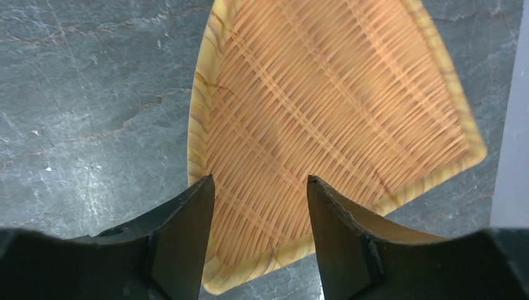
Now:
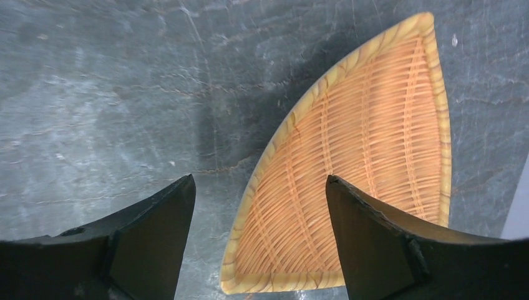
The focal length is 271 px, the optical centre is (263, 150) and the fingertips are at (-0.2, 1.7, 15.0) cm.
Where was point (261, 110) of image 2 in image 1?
[137, 55]
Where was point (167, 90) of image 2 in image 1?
[2, 39]
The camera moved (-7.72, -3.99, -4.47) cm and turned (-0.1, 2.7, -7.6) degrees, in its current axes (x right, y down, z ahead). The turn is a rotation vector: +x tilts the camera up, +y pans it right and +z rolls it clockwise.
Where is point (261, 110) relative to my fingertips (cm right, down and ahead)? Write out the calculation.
Same point in image 1: (137, 55)
Lens distortion: small
With the camera's turn undone = (137, 55) rotated by (0.1, -2.7, 7.6) degrees = (135, 35)
Disparity in x = 135 - 261 = -126 px
Pixels from centre = 135 - 263 = -128 px
Depth = (focal length * move right - pixels from centre * move ahead) / disparity = (271 * (-7.72) - (-128) * (-4.47)) / (-126) = (-2092.12 - 572.16) / (-126) = -2664.28 / (-126) = 21.1 cm
Right of the camera = (x - centre x) * depth / focal length = (261 - 263) * 21.1 / 271 = -0.2 cm
Down from the camera = (y - centre y) * depth / focal length = (110 - 150) * 21.1 / 271 = -3.1 cm
Offset = (right, down, depth) - fingertips = (-0.2, -3.1, 21.1) - (-0.2, 1.7, 15.0) = (0.0, -4.8, 6.1) cm
Is that point where the fingertips would close? no
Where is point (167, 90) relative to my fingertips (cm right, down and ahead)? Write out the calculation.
Same point in image 1: (2, 39)
Lens distortion: small
With the camera's turn undone = (2, 39) rotated by (0.1, -2.7, 7.6) degrees = (-6, -3)
Disparity in x = -6 - 167 = -173 px
Pixels from centre = -6 - 263 = -269 px
Depth = (focal length * move right - pixels from centre * move ahead) / disparity = (271 * (-7.72) - (-269) * (-4.47)) / (-173) = (-2092.12 - 1202.43) / (-173) = -3294.55 / (-173) = 19.0 cm
Right of the camera = (x - centre x) * depth / focal length = (167 - 263) * 19.0 / 271 = -6.7 cm
Down from the camera = (y - centre y) * depth / focal length = (90 - 150) * 19.0 / 271 = -4.2 cm
Offset = (right, down, depth) - fingertips = (-6.7, -4.2, 19.0) - (-0.2, 1.7, 15.0) = (-6.5, -5.9, 4.0) cm
Is that point where the fingertips would close? no
